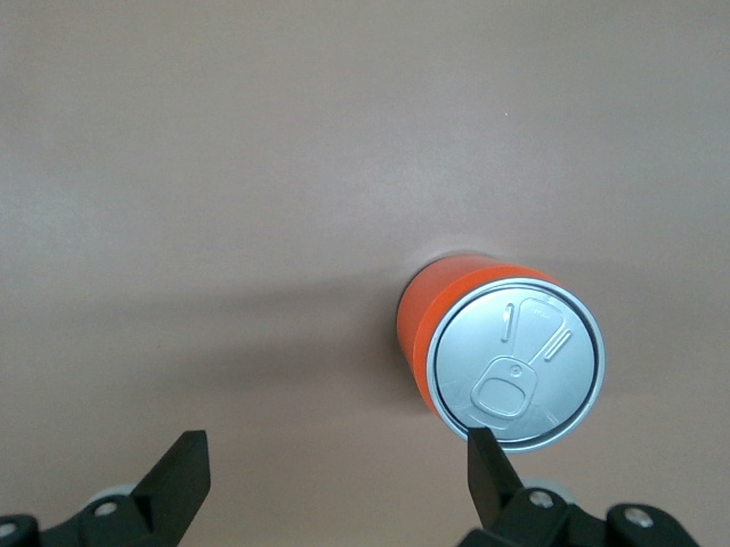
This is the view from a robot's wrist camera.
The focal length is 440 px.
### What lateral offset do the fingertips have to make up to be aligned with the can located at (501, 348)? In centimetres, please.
right 13.4 centimetres

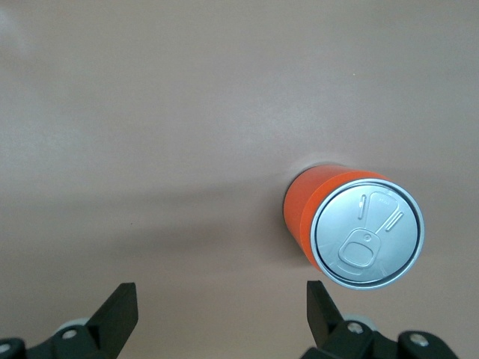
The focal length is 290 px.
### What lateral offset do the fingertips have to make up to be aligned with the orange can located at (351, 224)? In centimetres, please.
right 17.1 centimetres

